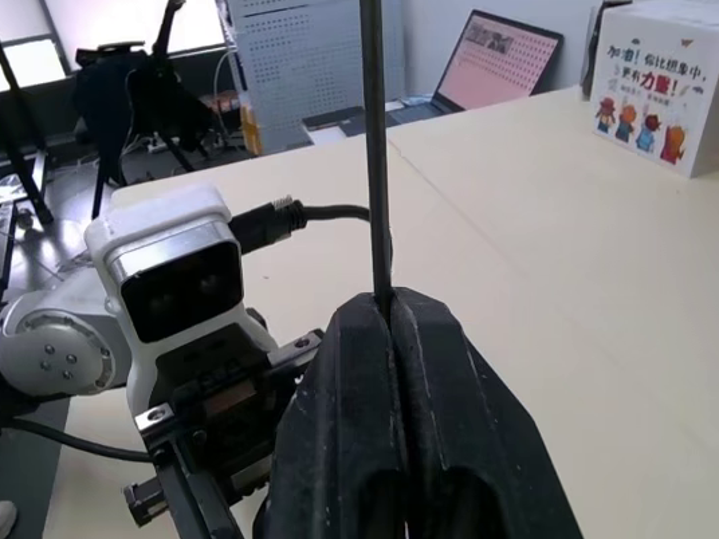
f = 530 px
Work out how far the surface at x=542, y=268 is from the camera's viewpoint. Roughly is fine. About 20 inches
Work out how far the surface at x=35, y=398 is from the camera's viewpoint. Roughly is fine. About 11 inches
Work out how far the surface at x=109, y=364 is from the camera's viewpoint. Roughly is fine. About 11 inches
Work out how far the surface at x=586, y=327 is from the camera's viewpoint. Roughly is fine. About 17 inches
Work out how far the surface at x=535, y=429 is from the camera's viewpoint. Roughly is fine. About 3 inches
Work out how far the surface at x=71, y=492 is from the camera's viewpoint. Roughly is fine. About 13 inches
